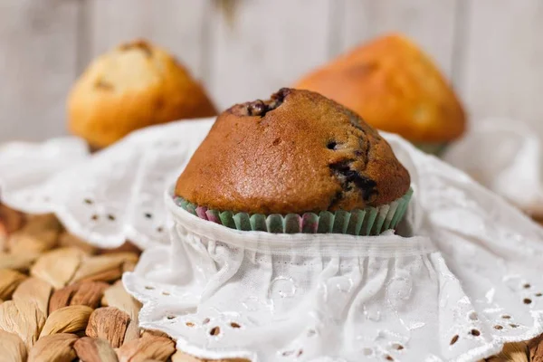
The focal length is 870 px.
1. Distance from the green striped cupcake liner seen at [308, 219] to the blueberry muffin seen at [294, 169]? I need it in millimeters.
about 15 millimeters
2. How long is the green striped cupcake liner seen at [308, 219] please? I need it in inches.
about 2.7 inches
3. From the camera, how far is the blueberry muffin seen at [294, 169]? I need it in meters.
about 0.256 meters
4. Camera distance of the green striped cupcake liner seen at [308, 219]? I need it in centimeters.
about 25.4 centimeters
